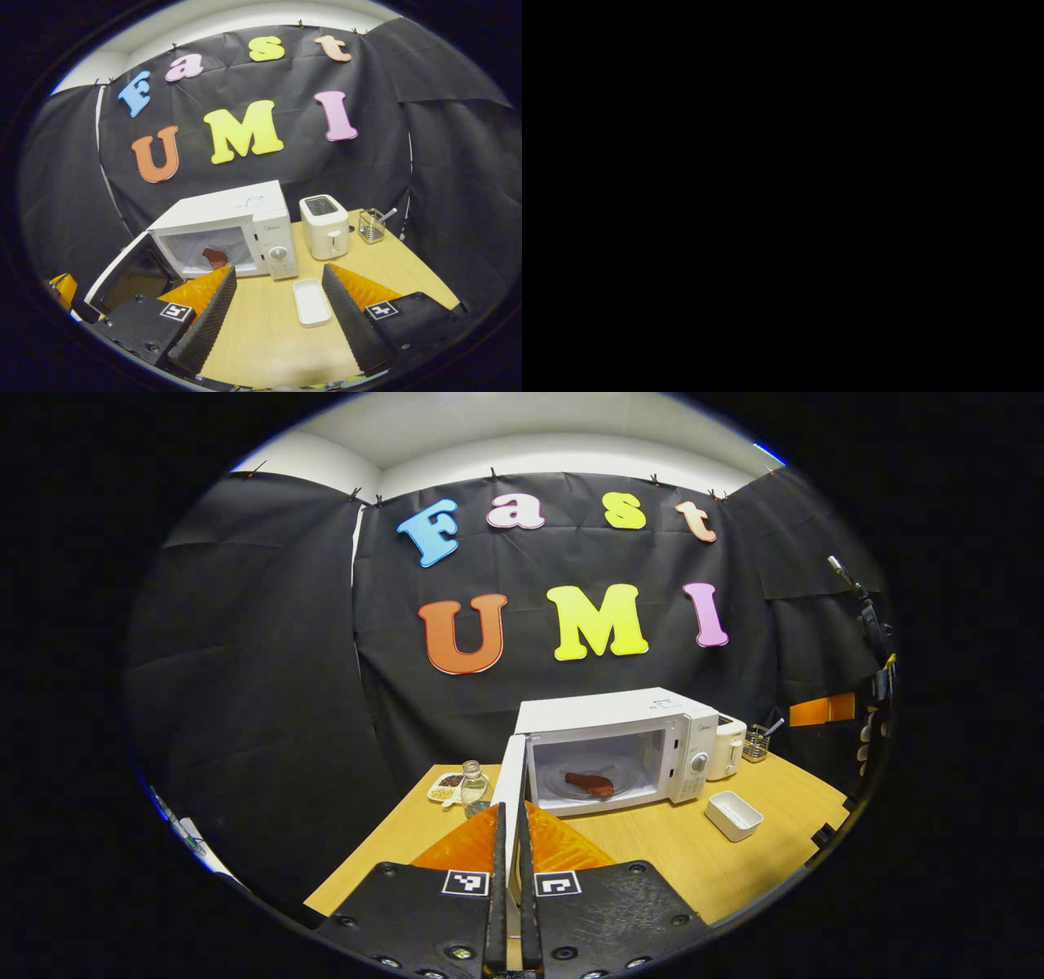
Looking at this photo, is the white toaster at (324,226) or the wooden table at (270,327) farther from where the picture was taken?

white toaster

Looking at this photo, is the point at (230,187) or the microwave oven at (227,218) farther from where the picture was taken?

point at (230,187)

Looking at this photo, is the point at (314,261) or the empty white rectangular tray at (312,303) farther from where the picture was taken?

point at (314,261)

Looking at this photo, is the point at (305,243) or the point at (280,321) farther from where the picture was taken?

point at (305,243)

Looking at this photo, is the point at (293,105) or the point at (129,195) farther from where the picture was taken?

point at (129,195)

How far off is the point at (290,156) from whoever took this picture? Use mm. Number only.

805

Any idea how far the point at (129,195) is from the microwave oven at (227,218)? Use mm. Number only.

882

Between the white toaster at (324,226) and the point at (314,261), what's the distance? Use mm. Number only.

153

